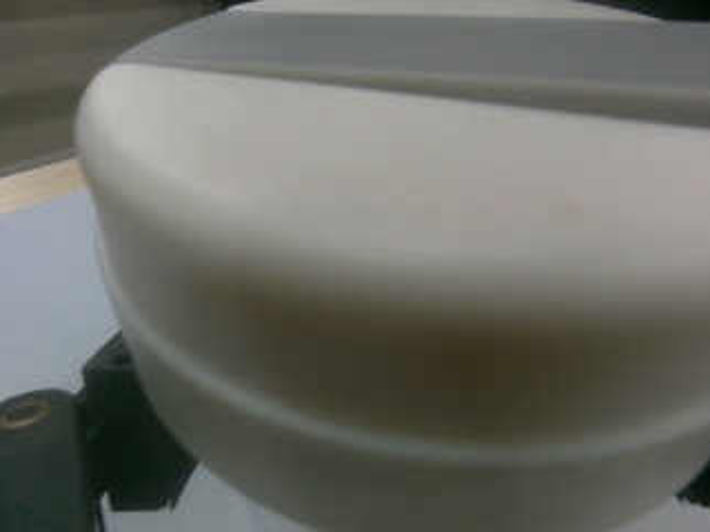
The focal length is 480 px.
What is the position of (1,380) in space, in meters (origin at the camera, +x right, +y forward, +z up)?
(-0.144, 0.197, -0.047)

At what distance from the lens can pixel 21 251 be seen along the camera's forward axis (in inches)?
10.47

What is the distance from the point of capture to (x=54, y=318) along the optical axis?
22.7 cm

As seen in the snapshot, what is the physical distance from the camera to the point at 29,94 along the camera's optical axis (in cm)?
122.0

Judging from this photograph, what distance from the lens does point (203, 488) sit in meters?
0.165

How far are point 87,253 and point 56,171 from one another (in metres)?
0.171

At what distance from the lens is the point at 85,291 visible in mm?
244

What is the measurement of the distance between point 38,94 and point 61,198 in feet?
3.851

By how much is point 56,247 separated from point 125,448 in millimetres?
241

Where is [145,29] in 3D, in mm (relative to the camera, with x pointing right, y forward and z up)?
(-587, 1349, 662)

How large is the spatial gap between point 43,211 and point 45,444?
29.1cm

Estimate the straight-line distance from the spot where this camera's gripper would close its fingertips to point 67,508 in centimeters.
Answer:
7.8

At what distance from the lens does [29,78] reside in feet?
3.957

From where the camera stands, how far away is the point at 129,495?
75 millimetres

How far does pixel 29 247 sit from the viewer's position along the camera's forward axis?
10.63 inches

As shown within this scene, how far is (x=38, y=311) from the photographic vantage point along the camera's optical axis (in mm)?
230

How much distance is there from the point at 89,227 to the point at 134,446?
25.3 cm

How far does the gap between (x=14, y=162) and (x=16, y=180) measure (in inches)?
43.44

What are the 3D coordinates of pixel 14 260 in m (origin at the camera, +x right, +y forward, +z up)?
(-0.183, 0.260, 0.003)
